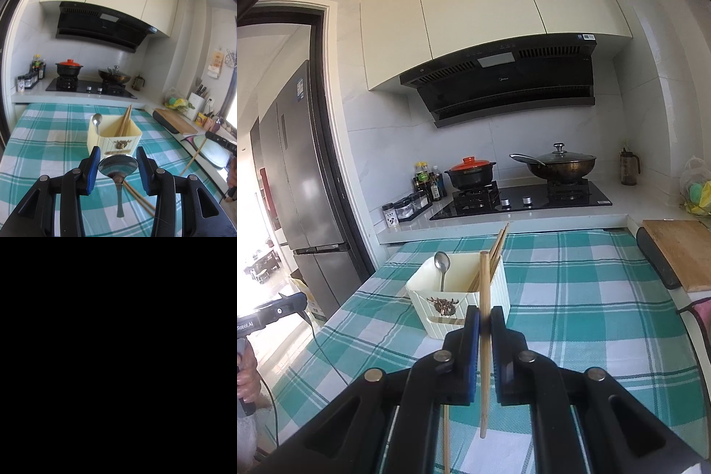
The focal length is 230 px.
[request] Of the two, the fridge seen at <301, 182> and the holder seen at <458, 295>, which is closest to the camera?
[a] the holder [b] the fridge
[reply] [a]
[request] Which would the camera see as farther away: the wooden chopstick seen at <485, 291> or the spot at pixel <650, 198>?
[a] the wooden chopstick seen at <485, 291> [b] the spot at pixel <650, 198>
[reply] [b]
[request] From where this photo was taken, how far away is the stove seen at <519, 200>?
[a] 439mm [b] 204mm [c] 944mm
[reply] [c]
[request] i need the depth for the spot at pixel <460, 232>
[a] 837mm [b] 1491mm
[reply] [a]
